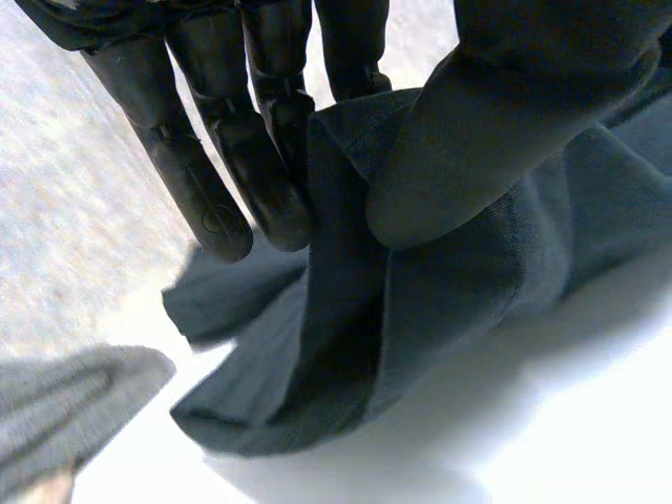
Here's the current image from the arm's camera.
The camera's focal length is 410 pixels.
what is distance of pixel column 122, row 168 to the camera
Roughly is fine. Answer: 62 cm.
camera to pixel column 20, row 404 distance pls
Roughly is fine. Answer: 31 cm.
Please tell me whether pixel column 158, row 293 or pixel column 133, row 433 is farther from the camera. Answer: Pixel column 158, row 293.
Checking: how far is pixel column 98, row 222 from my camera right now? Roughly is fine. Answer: 61 cm.
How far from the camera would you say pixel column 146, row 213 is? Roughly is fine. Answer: 64 cm.
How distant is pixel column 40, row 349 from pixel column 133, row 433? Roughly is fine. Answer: 35 cm.
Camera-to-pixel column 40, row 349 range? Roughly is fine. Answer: 58 cm.
